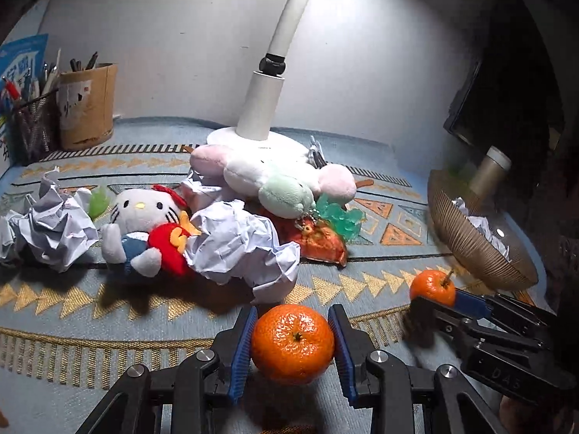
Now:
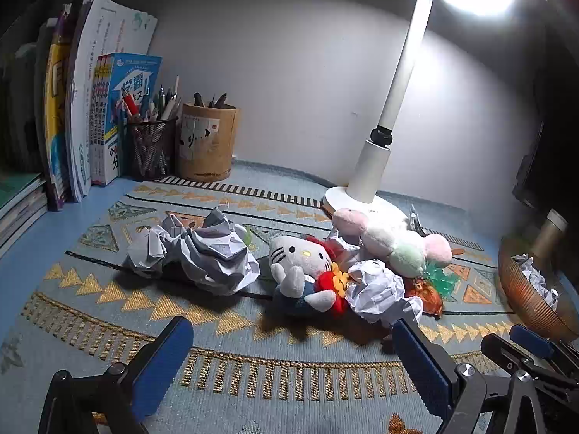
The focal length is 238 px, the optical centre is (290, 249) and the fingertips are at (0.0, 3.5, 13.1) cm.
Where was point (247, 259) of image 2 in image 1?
[73, 227]
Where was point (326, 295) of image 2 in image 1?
[147, 255]
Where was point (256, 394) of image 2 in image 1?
[95, 384]
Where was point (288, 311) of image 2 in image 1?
[120, 280]
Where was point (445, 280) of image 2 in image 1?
[344, 219]
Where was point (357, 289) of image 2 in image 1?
[198, 242]
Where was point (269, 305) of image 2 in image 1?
[109, 275]
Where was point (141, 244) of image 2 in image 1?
out of view
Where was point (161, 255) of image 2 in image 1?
[10, 241]
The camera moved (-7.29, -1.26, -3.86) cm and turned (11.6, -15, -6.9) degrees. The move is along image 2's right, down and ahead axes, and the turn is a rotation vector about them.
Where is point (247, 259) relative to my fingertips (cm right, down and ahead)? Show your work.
Match in image 1: (73, 227)
Lens distortion: too large to triangulate
Depth by eye ≈ 17.3 cm
Right of the camera = (x − centre x) × depth / focal length = (247 − 290) × 17.3 / 238 = -3.1 cm
Down from the camera = (y − centre y) × depth / focal length = (259 − 249) × 17.3 / 238 = 0.7 cm
Offset = (right, down, depth) − fingertips = (-3.1, 0.7, 17.3) − (0.0, 3.5, 13.1) = (-3.1, -2.8, 4.2) cm
Between the fingers? no
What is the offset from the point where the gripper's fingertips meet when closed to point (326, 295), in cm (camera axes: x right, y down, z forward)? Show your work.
Match in image 1: (147, 255)
Lens distortion: too large to triangulate
Depth by eye ≈ 16.7 cm
Right of the camera = (x − centre x) × depth / focal length = (326 − 290) × 16.7 / 238 = 2.5 cm
Down from the camera = (y − centre y) × depth / focal length = (295 − 249) × 16.7 / 238 = 3.2 cm
Offset = (right, down, depth) − fingertips = (2.5, 3.2, 16.7) − (0.0, 3.5, 13.1) = (2.5, -0.3, 3.6) cm
Between the fingers? no
